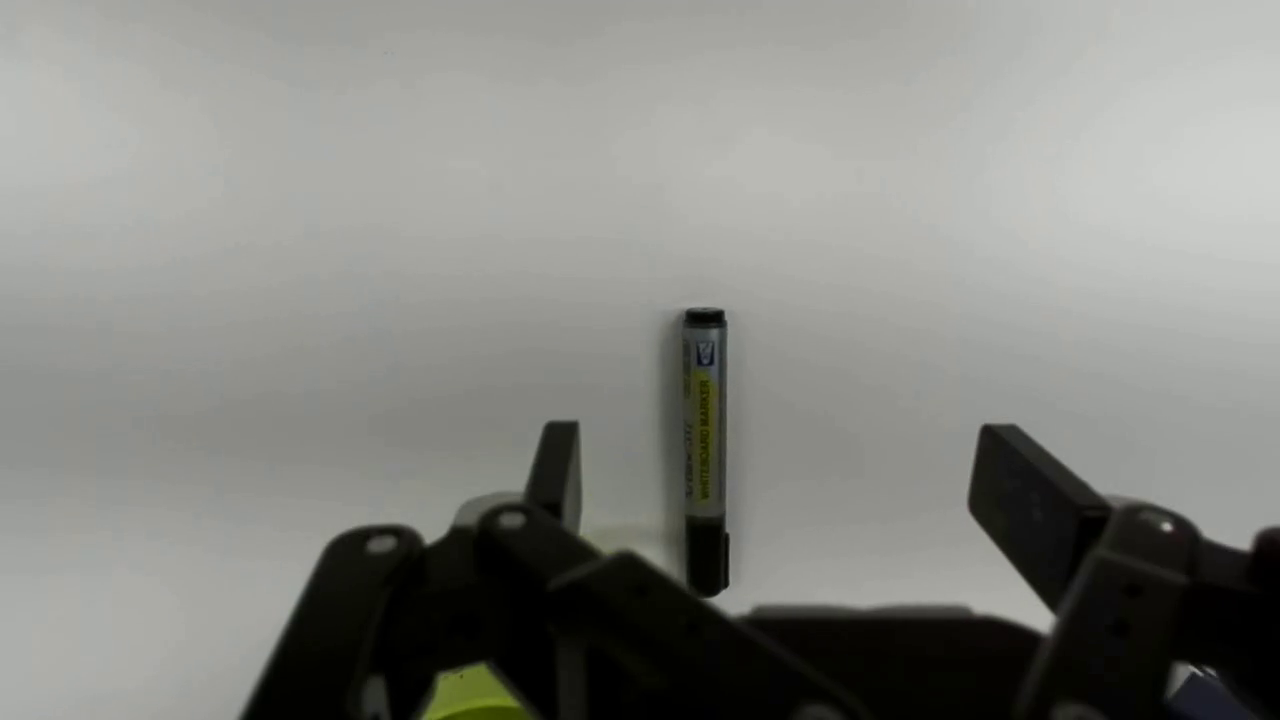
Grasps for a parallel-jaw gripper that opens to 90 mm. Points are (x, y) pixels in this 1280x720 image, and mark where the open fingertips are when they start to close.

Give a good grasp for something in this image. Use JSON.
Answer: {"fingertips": [[660, 455], [746, 450]]}

